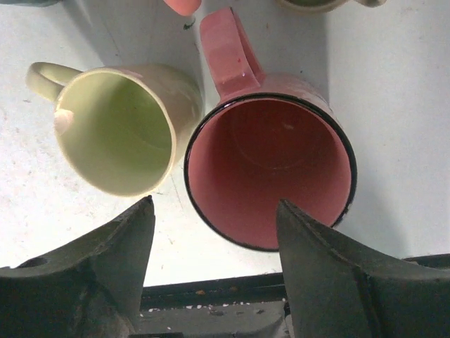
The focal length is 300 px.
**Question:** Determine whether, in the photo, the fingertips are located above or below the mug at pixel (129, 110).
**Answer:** below

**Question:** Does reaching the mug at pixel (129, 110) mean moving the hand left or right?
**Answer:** left

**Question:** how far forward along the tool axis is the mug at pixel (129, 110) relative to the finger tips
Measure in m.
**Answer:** approximately 0.132 meters

